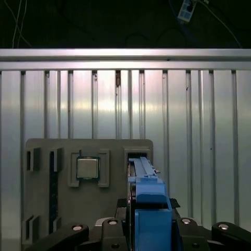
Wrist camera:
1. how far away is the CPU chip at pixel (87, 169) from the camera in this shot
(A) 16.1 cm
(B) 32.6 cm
(B)
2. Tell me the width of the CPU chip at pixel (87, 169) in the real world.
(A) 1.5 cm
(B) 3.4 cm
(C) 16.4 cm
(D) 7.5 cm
(B)
